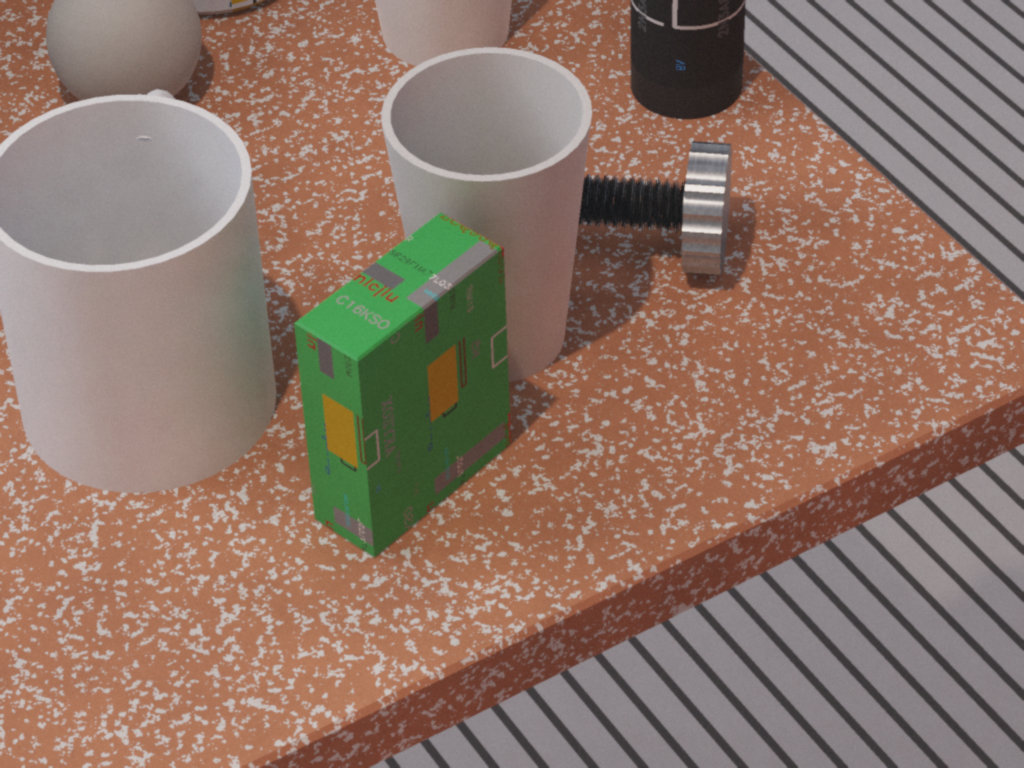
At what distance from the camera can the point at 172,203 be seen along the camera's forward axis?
1054 mm

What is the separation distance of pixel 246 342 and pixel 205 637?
0.102 meters

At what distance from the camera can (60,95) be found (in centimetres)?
119.0

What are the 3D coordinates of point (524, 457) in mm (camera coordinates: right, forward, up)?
(4, 1041, -25)

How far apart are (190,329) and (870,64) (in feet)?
5.323

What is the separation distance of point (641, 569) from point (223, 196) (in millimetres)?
193

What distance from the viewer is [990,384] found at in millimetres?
1060

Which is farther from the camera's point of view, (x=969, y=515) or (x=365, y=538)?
(x=969, y=515)

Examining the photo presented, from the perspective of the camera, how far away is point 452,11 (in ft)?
3.843

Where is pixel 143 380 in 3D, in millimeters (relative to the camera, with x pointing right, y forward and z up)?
(-122, 997, 1)

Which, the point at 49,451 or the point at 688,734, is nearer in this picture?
the point at 49,451

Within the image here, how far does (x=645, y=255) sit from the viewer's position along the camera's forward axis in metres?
1.114

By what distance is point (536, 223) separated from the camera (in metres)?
1.009

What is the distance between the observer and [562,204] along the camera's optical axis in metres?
1.013

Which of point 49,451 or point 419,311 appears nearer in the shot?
point 419,311

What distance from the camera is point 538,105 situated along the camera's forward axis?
3.421 ft

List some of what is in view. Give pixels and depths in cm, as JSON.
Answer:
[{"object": "cup", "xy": [513, 210], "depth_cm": 100.0}, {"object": "bolt", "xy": [672, 205], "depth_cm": 108.8}]

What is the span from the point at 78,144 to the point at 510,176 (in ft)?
0.508
